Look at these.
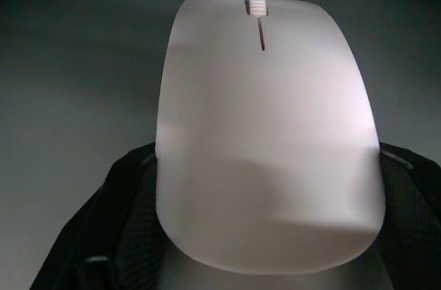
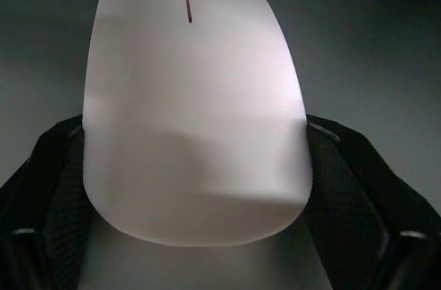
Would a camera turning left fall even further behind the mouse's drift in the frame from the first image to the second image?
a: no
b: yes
a
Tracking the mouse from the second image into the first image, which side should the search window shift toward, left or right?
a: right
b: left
a
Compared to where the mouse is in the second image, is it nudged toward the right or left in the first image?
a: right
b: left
a
